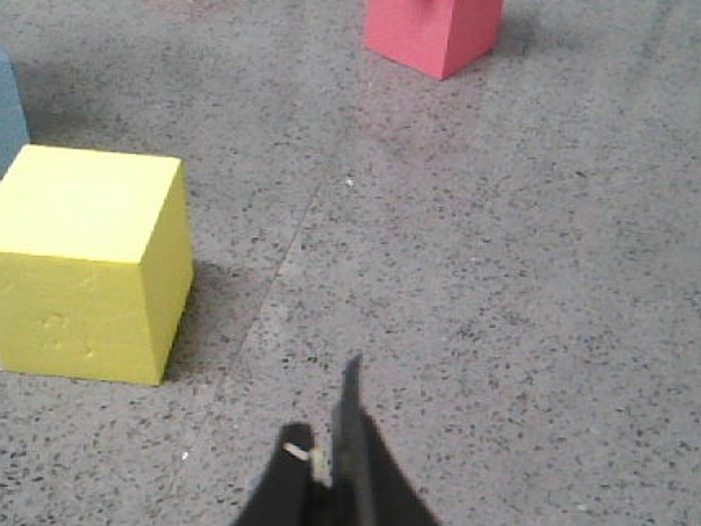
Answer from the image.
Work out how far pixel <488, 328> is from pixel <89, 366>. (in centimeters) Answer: 15.8 centimeters
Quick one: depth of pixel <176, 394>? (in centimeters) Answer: 29.6 centimeters
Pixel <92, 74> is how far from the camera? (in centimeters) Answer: 46.4 centimeters
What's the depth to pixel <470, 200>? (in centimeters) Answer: 39.5 centimeters
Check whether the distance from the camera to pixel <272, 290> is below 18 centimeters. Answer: No
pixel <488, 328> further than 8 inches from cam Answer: Yes
